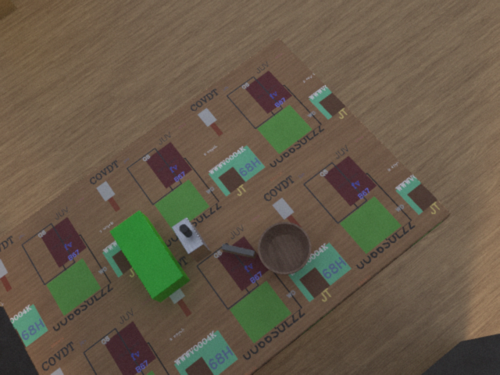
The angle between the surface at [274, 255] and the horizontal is 0°.
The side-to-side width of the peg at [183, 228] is 0.015 metres.
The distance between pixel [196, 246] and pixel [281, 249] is 0.166 metres.
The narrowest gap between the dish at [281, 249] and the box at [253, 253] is 0.009 metres.
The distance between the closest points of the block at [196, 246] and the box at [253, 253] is 0.023 metres.
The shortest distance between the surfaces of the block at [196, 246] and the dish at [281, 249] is 0.095 metres.
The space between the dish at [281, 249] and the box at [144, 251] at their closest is 0.142 metres.
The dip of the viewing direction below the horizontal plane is 69°.
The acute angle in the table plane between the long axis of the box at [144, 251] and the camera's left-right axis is 54°.
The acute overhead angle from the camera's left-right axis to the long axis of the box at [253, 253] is 14°.
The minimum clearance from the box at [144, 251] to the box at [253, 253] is 0.084 metres.
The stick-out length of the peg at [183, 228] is 0.036 metres.
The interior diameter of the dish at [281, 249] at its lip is 0.091 metres.
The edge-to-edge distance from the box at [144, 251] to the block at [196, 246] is 0.031 metres.
